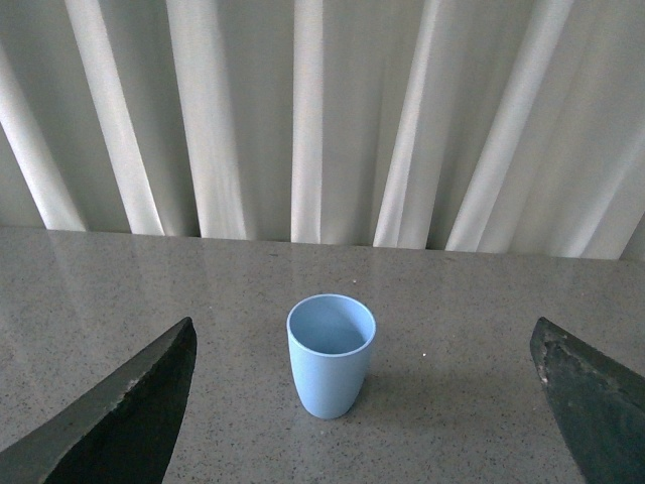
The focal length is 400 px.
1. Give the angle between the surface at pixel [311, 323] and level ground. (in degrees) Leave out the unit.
82
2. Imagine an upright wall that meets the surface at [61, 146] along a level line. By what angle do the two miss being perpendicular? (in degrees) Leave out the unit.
87
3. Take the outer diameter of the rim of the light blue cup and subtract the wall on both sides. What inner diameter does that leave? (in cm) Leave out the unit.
7.5
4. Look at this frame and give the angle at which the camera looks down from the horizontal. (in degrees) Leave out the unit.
31
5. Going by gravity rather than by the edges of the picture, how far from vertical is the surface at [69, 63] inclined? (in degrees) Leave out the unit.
3
